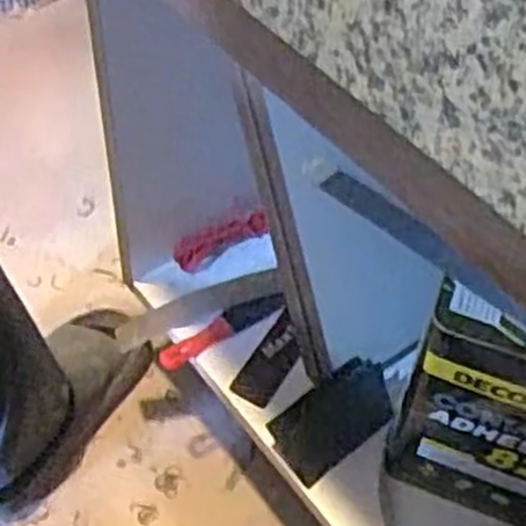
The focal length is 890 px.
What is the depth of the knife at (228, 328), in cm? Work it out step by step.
Edge pixels: (158, 365), (280, 294)
Real span parallel to the image plane ≈ 14.6 cm
Span in pixels = √((280 − 158)² + (365 − 294)²) = 141 px
Depth = focal length × real span / span in pixels = 890 × 14.6 / 141 = 92.2 cm
